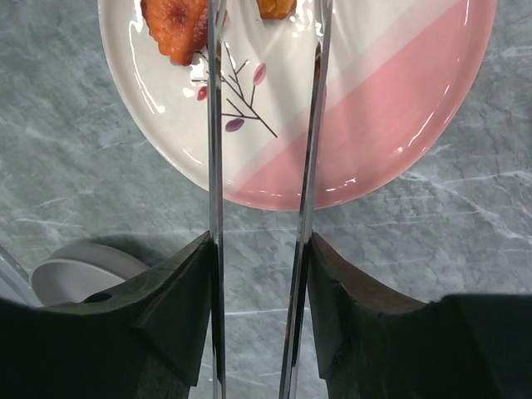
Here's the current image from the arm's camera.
The distance from the fingertips to the orange-brown food chunk seen at (176, 22) is 11.8 cm.
Measured from the fingertips, the plate seen at (407, 57) is 13.1 cm away.
